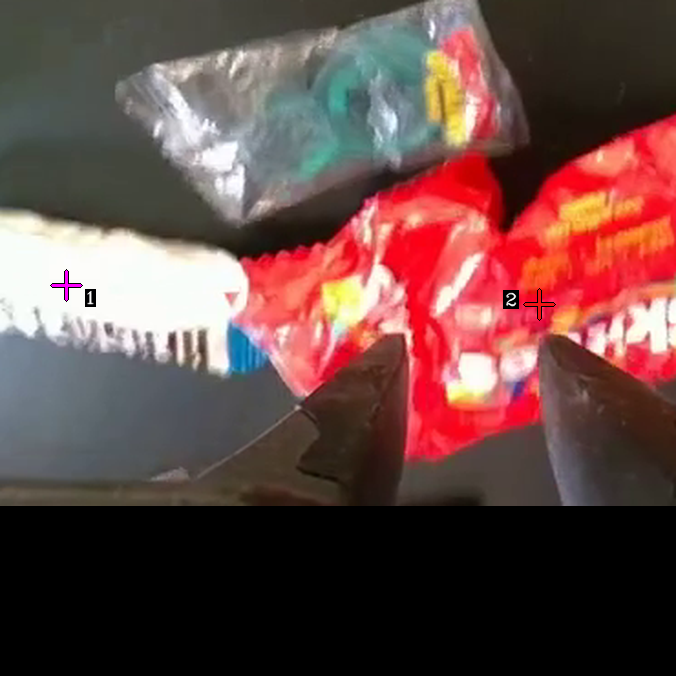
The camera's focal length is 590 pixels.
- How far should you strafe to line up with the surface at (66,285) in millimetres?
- To be in line with the surface at (66,285), the fingertips should slide 97 millimetres to the left.
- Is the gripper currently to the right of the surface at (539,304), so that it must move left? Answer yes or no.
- No
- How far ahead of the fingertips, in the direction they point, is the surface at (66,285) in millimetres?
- The gripper's remaining advance to be level with the surface at (66,285) is 35 millimetres.
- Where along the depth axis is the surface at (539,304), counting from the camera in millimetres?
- The z-distance from the camera to the surface at (539,304) is 119 millimetres.
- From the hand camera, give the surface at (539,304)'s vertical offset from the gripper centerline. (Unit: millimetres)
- For the arm to point straight at the surface at (539,304), its up/down shift in the gripper's own frame is 7 millimetres up.
